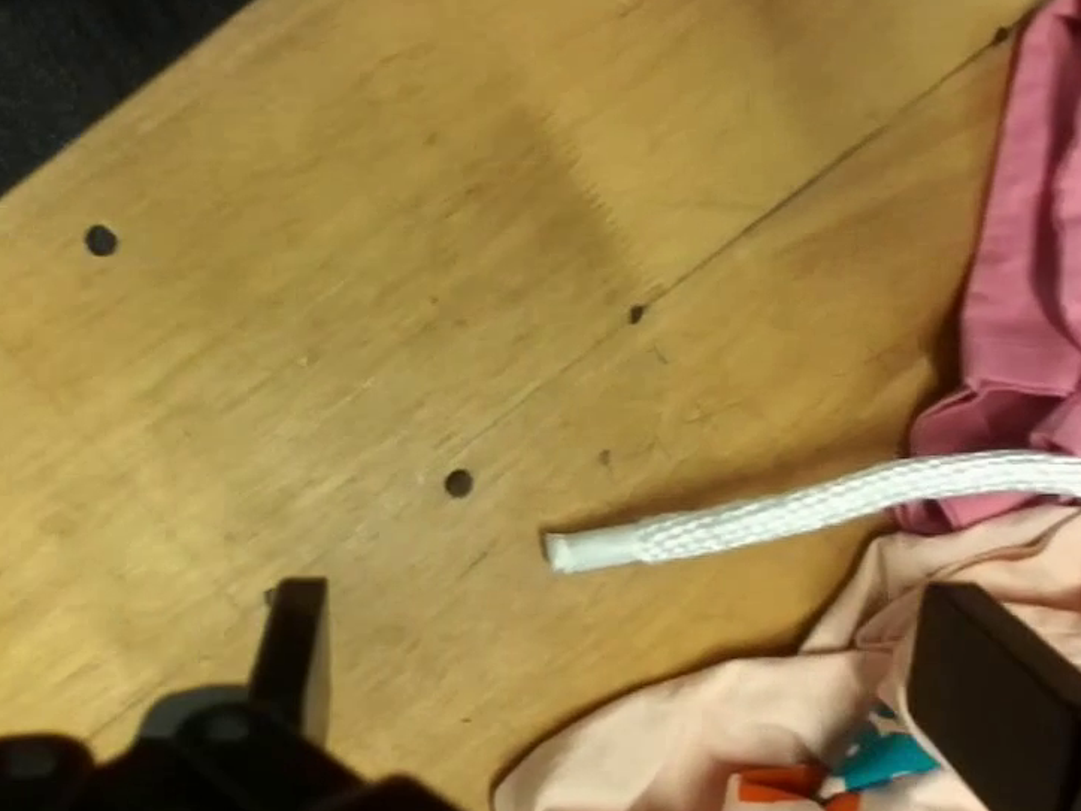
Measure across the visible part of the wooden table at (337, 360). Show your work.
True size ≈ 24.5 cm
Edges: (134, 97), (599, 698)
Size in pixels = sqrt((599 - 134)^2 + (698 - 97)^2) = 760 px
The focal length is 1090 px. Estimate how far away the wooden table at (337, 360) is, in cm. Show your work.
Depth = focal length * true size / size in pixels = 1090 * 24.5 / 760 = 35.1 cm
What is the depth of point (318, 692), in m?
0.135
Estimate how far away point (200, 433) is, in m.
0.335
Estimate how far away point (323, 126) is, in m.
0.319
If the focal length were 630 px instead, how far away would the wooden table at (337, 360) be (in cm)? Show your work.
Depth = focal length * true size / size in pixels = 630 * 24.5 / 760 = 20.3 cm
